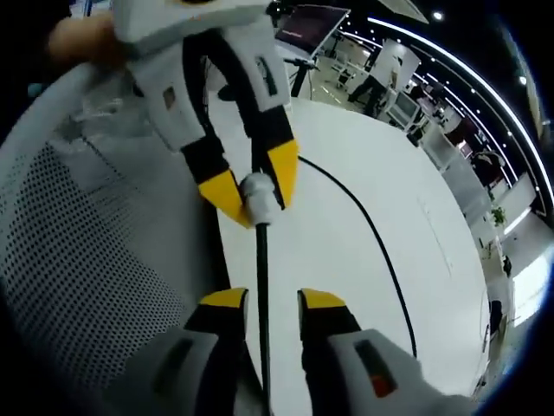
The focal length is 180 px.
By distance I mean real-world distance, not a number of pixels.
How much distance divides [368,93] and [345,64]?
1185 millimetres

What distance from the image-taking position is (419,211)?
0.419m

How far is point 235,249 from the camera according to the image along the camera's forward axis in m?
0.229

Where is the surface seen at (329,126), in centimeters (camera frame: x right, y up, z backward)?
(15.6, 24.7, -48.8)

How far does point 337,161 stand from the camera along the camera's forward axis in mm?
399

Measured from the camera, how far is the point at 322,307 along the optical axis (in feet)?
0.278

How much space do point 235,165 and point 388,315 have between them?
372 millimetres

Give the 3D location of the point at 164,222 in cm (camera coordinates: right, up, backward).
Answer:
(-15.5, -1.7, -21.8)

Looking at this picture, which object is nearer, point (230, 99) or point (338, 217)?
point (338, 217)

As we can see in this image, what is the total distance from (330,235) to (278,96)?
237mm

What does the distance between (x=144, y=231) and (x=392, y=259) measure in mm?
421

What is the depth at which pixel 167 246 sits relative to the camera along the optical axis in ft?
0.666

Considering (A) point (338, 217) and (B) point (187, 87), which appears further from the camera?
(A) point (338, 217)

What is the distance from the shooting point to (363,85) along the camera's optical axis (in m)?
2.872

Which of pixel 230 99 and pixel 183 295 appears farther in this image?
pixel 230 99

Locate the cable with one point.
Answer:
(261,287)

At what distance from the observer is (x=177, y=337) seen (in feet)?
0.173

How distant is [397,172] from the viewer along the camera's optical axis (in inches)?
19.30
